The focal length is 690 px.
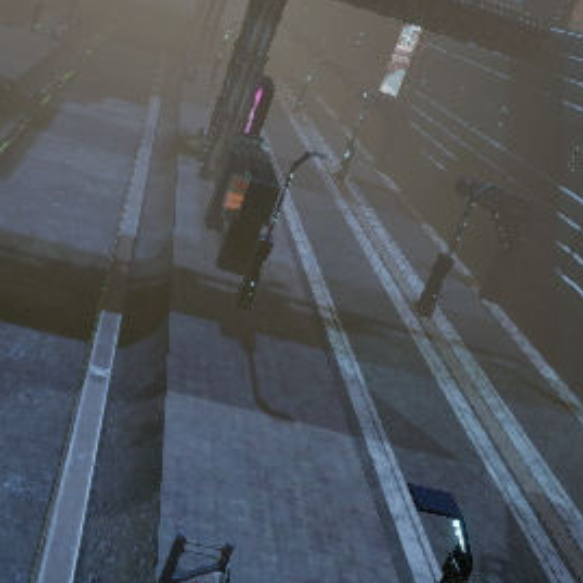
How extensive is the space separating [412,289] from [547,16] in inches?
679

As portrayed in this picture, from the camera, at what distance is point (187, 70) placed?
2192 inches

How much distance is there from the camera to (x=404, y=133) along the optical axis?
4607 cm

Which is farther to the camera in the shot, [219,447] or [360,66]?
[360,66]

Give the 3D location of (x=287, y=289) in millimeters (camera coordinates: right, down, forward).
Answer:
(-247, -297, 25868)

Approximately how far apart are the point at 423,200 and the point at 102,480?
29587 millimetres

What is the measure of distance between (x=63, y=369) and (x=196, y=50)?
49387 millimetres

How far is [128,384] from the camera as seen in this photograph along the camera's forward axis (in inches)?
758

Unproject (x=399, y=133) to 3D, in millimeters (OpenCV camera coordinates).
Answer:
(7225, -10895, 46509)

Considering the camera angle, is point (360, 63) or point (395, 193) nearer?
point (395, 193)

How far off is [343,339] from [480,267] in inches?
507

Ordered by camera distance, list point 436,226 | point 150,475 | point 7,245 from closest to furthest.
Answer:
point 150,475 → point 7,245 → point 436,226

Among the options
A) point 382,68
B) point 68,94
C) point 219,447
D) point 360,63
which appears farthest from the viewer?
point 360,63

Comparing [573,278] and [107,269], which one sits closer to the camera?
[107,269]

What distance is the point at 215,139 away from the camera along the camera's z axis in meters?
32.4

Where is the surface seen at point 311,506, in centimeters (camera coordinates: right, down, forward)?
(31, 442, 1668)

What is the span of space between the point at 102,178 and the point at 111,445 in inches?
697

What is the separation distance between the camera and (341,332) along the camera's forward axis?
80.2ft

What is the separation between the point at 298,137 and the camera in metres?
48.6

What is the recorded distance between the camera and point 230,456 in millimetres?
17020

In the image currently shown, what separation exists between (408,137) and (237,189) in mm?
20977

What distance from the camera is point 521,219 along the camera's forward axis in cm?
3039

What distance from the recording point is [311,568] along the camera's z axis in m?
15.2
